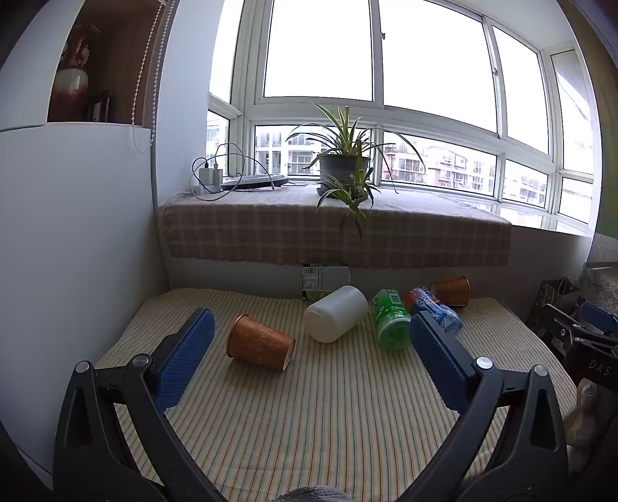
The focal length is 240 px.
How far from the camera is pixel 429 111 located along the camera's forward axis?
115.4 cm

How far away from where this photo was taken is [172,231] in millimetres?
524

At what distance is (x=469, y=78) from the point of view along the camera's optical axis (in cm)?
105.3

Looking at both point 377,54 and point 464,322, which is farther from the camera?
point 377,54

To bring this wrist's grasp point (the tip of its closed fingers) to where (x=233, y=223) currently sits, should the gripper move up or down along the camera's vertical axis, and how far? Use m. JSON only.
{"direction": "up", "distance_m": 0.087}

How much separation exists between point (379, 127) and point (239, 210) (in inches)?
40.47

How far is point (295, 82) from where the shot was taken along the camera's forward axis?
1.09m

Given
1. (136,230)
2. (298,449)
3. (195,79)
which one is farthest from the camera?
(195,79)

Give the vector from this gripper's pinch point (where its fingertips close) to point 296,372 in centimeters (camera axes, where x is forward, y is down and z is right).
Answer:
(18.3, 14.9, -1.8)

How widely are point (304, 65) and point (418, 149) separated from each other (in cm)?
82.4

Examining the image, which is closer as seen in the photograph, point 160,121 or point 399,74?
point 160,121

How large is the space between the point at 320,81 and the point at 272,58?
312mm

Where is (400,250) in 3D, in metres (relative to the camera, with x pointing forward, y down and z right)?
(0.520, 0.009, 0.211)

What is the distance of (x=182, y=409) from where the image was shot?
221 mm

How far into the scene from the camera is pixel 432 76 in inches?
42.00

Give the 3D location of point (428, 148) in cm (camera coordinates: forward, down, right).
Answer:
(123.2, -59.2, 73.3)

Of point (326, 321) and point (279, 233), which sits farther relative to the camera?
point (279, 233)

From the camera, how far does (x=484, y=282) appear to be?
1.793ft

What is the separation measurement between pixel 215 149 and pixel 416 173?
112.6cm

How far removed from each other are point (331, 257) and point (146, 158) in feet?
1.66

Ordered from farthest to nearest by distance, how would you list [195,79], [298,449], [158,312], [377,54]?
[377,54] → [195,79] → [158,312] → [298,449]

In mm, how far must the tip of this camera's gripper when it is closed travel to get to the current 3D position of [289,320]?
327

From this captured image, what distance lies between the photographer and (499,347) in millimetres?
323

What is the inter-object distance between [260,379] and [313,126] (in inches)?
48.41

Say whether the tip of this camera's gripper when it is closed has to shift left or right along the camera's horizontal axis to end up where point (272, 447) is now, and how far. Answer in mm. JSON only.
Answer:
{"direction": "left", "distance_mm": 40}

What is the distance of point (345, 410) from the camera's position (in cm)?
24.9

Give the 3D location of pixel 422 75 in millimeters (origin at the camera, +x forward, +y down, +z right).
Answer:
(1067, -1060, 706)
